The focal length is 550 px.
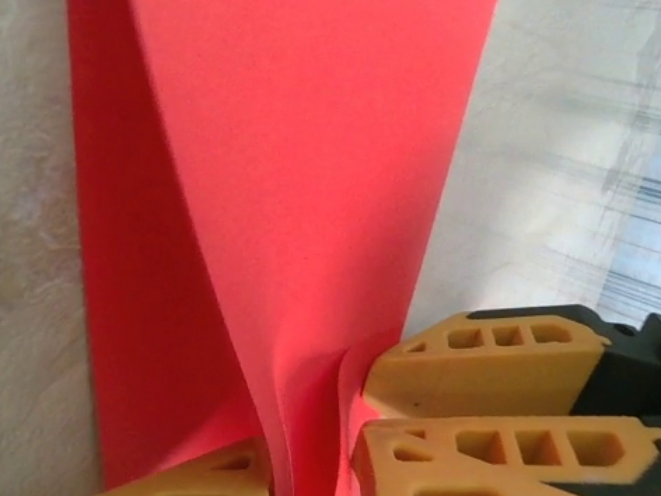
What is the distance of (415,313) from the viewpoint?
0.560ft

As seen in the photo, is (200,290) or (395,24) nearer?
(200,290)

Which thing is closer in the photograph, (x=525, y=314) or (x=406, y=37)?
(x=406, y=37)

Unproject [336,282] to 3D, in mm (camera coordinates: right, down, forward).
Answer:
(1, 8, 123)

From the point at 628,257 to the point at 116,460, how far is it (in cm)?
65.8

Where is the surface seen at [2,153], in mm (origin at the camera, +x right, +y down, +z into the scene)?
(-35, -10, 57)

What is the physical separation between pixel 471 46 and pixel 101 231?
10.3 centimetres

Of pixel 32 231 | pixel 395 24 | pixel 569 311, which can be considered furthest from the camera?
pixel 569 311

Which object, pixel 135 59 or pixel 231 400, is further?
pixel 231 400

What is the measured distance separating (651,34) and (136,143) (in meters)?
0.35

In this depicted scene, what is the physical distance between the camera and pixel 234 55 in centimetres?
7.7

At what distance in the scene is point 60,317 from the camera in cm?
6.9

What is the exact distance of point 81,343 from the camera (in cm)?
7.3

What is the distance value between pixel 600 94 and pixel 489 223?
124 millimetres

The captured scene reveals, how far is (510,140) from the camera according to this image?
0.616 feet

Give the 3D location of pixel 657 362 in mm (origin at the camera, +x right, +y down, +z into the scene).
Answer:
(87, 30, 147)

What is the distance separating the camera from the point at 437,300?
0.18m

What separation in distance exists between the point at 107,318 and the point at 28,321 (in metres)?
0.01

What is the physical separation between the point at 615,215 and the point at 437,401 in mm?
398

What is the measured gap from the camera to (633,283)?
632 millimetres

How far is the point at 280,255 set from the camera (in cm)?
10.3

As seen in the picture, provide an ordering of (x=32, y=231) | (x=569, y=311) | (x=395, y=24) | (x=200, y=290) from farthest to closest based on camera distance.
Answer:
(x=569, y=311), (x=395, y=24), (x=200, y=290), (x=32, y=231)

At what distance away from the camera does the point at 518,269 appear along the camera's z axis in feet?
0.86
